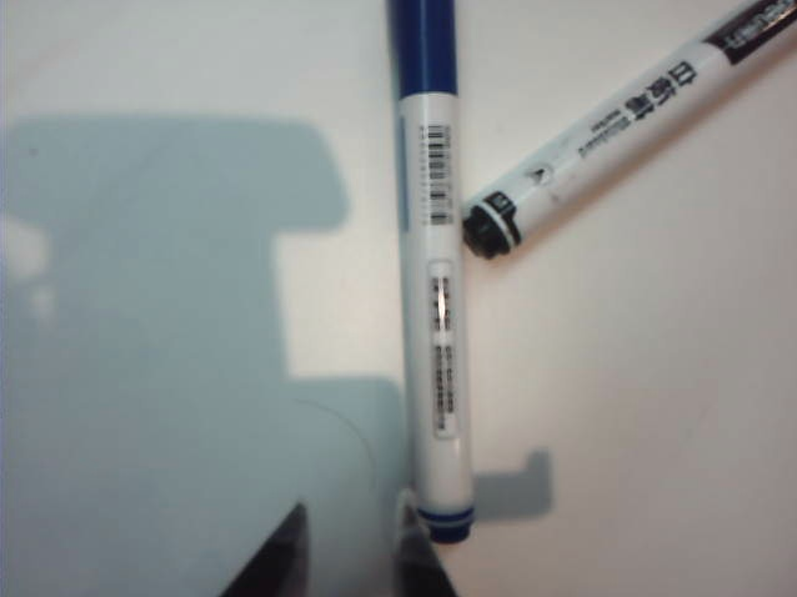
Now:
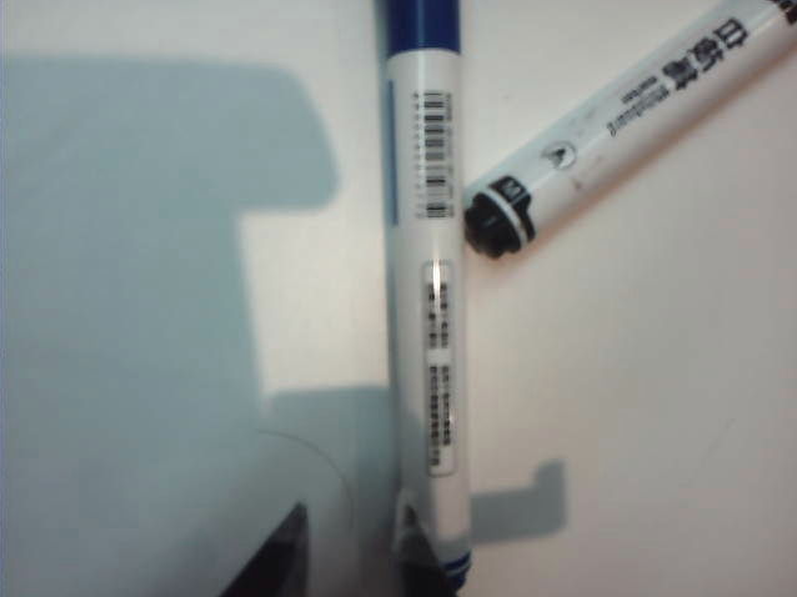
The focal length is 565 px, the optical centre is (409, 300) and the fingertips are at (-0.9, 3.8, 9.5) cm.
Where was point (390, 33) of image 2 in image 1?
[401, 80]
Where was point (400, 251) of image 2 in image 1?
[410, 251]
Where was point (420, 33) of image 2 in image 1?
[424, 80]
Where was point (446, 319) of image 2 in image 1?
[448, 306]
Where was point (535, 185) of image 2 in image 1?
[519, 198]
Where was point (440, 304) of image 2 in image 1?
[443, 294]
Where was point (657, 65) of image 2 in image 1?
[622, 100]
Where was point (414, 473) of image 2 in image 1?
[424, 438]
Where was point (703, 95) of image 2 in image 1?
[661, 125]
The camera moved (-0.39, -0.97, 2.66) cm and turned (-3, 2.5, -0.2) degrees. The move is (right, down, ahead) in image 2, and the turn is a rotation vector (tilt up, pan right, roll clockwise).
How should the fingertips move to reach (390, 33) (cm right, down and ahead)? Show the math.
In image 1: (401, 80)
Lens distortion: small
Without the rotation = (401, 80) rotated by (3, -2.5, 0.2) degrees = (377, 45)
Parallax in x = 377 - 390 = -13 px
Pixels from centre = 377 - 409 = -32 px
Depth = (focal length * move right - pixels from centre * move ahead) / parallax = (565 * (-0.39) - (-32) * 2.66) / (-13) = (-220.35 - (-85.12)) / (-13) = -135.23 / (-13) = 10.4 cm
Right of the camera = (x - centre x) * depth / focal length = (390 - 409) * 10.4 / 565 = -0.3 cm
Down from the camera = (y - centre y) * depth / focal length = (33 - 300) * 10.4 / 565 = -4.9 cm
Offset = (right, down, depth) - fingertips = (-0.3, -4.9, 10.4) - (-0.9, 3.8, 9.5) = (0.6, -8.7, 0.9) cm
Between the fingers? no
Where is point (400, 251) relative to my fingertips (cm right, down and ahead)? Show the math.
In image 1: (410, 251)
Lens distortion: small
Without the rotation = (410, 251) rotated by (3, -2.5, 0.2) degrees = (385, 221)
Parallax in y = 221 - 251 = -30 px
Pixels from centre = 221 - 300 = -79 px
Depth = (focal length * move down - pixels from centre * move ahead) / parallax = (565 * (-0.97) - (-79) * 2.66) / (-30) = (-548.05 - (-210.14)) / (-30) = -337.91 / (-30) = 11.3 cm
Right of the camera = (x - centre x) * depth / focal length = (400 - 409) * 11.3 / 565 = -0.2 cm
Down from the camera = (y - centre y) * depth / focal length = (251 - 300) * 11.3 / 565 = -1.0 cm
Offset = (right, down, depth) - fingertips = (-0.2, -1.0, 11.3) - (-0.9, 3.8, 9.5) = (0.7, -4.8, 1.8) cm
Between the fingers? no
